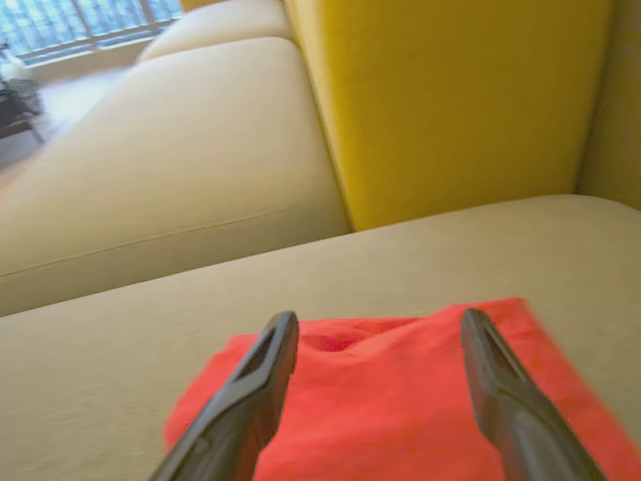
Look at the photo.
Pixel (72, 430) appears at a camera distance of 27.2cm.
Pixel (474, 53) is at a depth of 40.8cm.
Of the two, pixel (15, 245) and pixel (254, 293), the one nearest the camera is pixel (254, 293).
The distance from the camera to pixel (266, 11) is 186.2cm.
